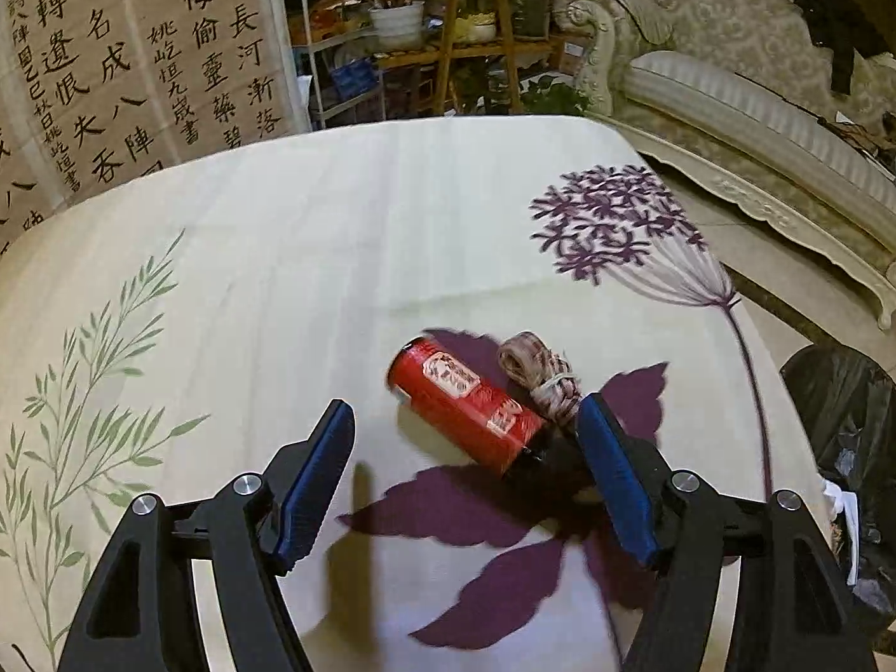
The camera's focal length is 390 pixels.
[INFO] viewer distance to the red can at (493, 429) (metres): 0.112
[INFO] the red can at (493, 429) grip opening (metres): 0.022
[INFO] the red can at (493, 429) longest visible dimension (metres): 0.052
